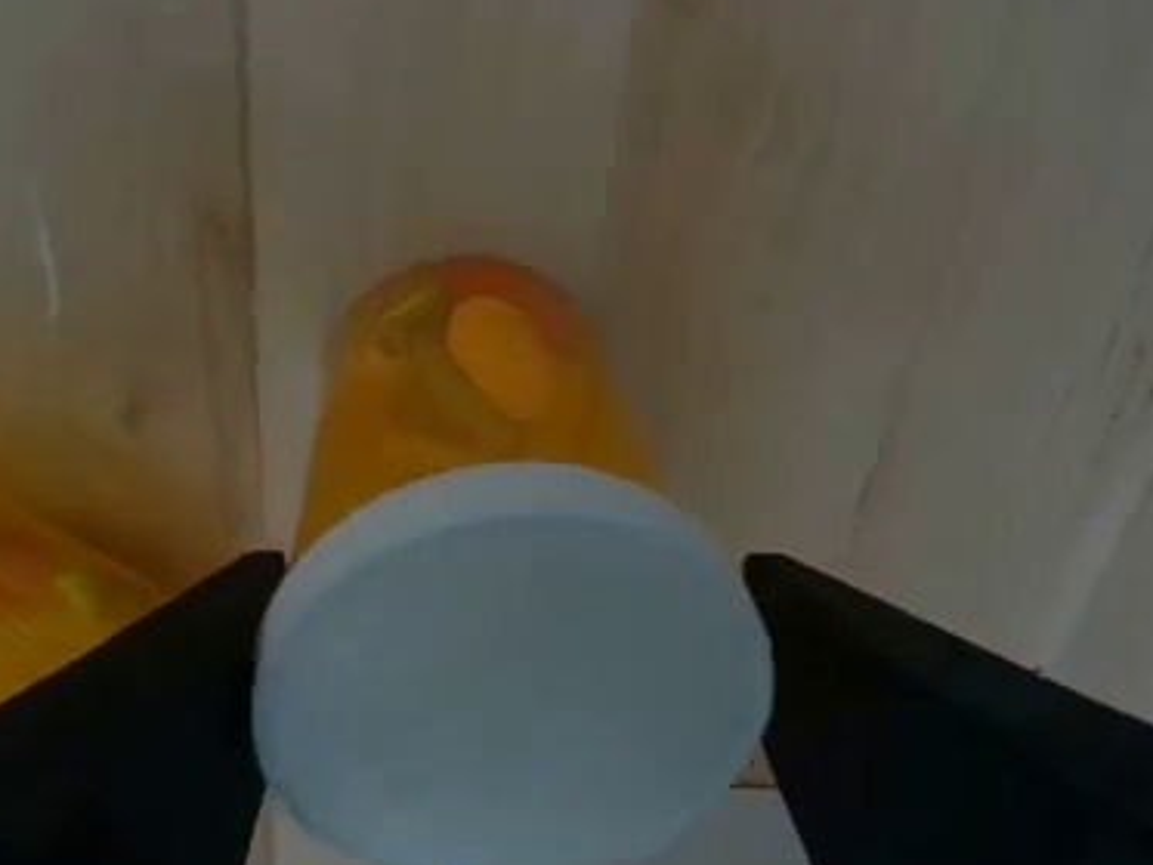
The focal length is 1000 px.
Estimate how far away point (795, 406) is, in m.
0.149
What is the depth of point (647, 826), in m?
0.091
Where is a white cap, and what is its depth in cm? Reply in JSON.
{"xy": [511, 687], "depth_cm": 8.4}
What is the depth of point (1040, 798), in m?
0.063
